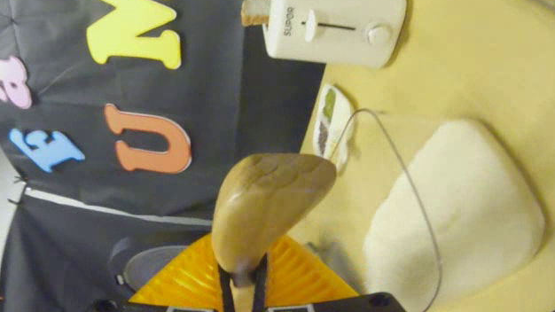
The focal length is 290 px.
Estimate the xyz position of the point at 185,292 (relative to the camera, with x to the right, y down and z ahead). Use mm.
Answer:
(-30, 56, 87)

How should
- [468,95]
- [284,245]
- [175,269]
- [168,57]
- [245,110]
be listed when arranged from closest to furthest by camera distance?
[175,269] < [284,245] < [468,95] < [168,57] < [245,110]

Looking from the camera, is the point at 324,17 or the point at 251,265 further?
the point at 324,17

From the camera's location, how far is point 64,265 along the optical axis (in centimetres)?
99.9

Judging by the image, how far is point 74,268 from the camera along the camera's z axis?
39.65 inches

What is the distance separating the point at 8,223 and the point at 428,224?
5.189 ft

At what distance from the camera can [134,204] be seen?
1049 millimetres

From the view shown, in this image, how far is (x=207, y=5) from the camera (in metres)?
0.547

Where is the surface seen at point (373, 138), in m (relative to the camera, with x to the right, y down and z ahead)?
(0.138, -0.024, 0.391)

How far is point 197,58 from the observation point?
66.3 centimetres

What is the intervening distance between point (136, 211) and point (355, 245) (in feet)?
3.184

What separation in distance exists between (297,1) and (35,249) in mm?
1559

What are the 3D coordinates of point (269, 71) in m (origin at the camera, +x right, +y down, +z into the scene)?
(-0.018, -0.239, 0.684)

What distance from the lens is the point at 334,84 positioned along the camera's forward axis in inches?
21.49

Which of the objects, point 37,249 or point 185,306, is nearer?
point 185,306

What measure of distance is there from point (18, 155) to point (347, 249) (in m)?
1.439

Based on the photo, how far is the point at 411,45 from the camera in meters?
0.292

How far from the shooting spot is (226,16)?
0.569 m

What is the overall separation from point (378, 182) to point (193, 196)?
2.657 ft

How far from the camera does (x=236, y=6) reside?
0.550m

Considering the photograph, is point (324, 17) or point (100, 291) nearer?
point (324, 17)

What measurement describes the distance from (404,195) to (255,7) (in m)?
0.337

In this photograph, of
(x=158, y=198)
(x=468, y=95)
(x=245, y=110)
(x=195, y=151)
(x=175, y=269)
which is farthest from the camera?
(x=158, y=198)
